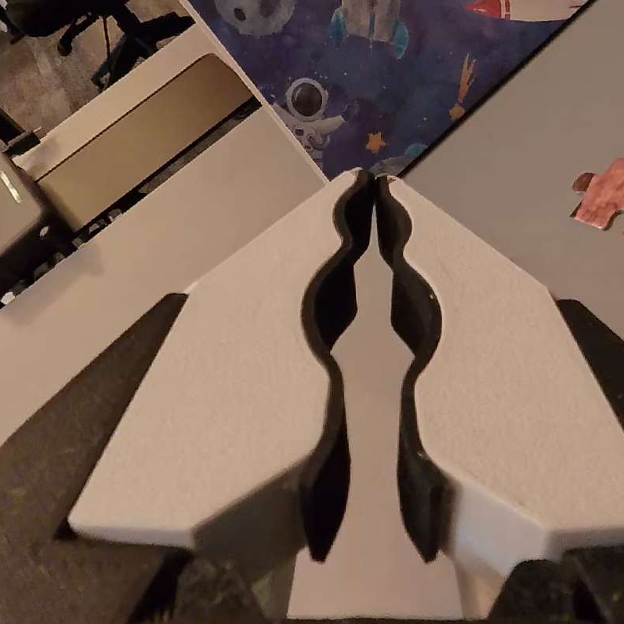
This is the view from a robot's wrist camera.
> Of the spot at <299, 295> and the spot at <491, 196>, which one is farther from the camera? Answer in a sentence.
As for the spot at <491, 196> and the spot at <299, 295>, the farther away is the spot at <491, 196>.
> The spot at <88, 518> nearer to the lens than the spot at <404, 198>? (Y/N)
Y
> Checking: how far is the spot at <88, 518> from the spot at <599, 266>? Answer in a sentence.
The distance of the spot at <88, 518> from the spot at <599, 266> is about 17 cm.
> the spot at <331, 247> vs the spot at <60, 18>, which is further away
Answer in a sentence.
Of the pair the spot at <331, 247> and the spot at <60, 18>, the one farther out is the spot at <60, 18>.
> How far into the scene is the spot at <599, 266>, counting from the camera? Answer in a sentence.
Looking through the camera, the spot at <599, 266> is about 19 cm away.
